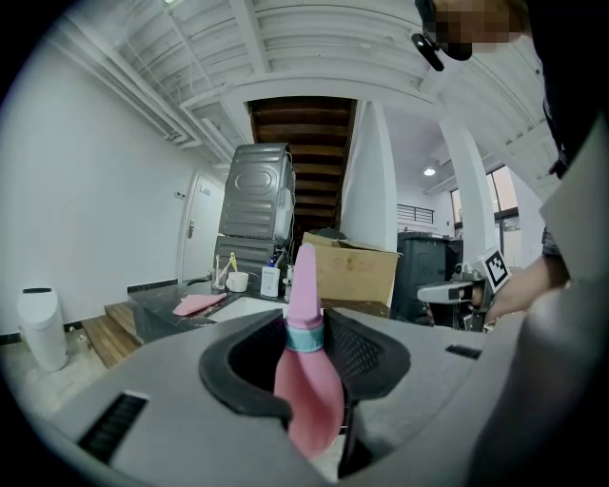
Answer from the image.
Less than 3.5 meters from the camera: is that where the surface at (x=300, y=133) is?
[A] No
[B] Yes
B
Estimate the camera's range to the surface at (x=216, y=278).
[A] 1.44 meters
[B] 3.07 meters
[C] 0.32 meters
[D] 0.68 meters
D
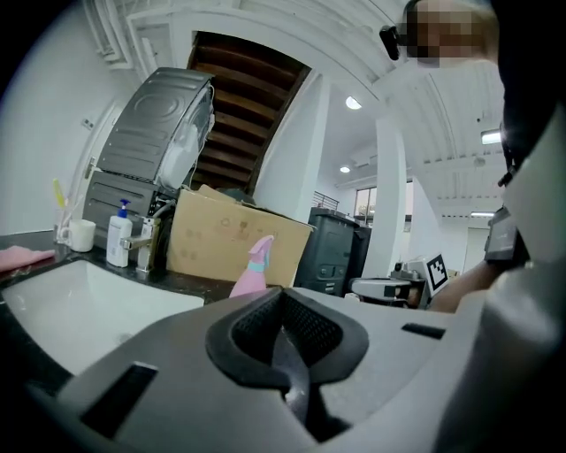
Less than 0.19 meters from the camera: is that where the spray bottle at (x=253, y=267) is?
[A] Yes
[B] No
B
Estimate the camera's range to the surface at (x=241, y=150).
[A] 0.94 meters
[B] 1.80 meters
B
